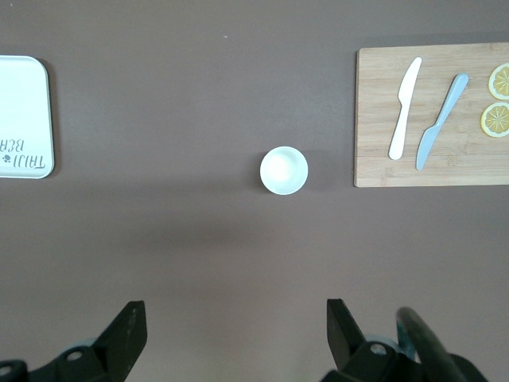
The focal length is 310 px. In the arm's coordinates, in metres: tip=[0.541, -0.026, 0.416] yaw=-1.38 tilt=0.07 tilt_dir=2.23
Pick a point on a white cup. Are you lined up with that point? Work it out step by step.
White cup: pixel (283, 169)
Spot straight below the gripper: (262, 191)
Gap right in the image ~ 0.040 m
Gap up in the image ~ 0.041 m
Image right, in the arm's axes = (cos(yaw), sin(yaw)) = (cos(-1.38), sin(-1.38)) = (0.190, -0.982)
Image up, in the arm's axes = (-sin(yaw), cos(yaw)) = (0.982, 0.190)
Move = gap right * image right + gap up * image up = 0.040 * (0.190, -0.982) + 0.041 * (0.982, 0.190) = (0.048, -0.031) m
Goal = tip + move = (0.541, -0.026) + (0.048, -0.031) = (0.589, -0.057) m
Distance to move = sqrt(0.048**2 + (-0.031)**2) = 0.057 m
Lined up (within 0.02 m)? 0.057 >= 0.02, so no
